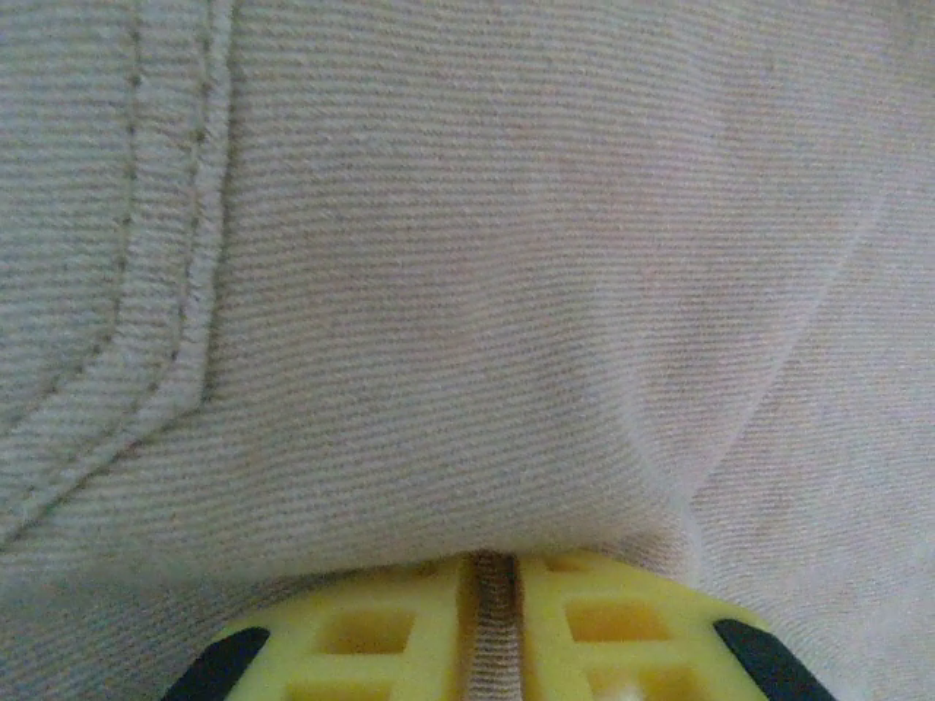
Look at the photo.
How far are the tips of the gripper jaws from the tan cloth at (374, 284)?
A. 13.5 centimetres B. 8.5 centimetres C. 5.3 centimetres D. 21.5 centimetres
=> C
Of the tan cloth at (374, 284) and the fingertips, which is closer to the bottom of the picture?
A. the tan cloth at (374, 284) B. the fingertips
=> B
